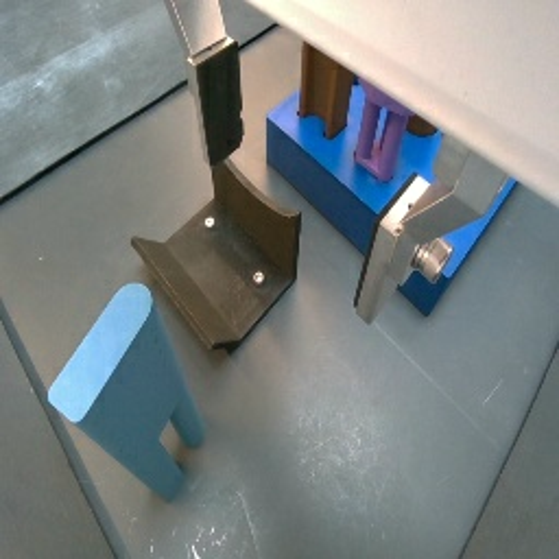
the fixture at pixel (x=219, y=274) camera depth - 339 mm
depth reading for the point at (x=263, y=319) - 326 mm
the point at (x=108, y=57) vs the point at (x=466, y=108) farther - the point at (x=108, y=57)
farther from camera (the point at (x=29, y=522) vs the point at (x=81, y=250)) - the point at (x=81, y=250)
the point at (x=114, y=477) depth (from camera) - 266 mm
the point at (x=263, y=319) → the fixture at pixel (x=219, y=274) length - 56 mm
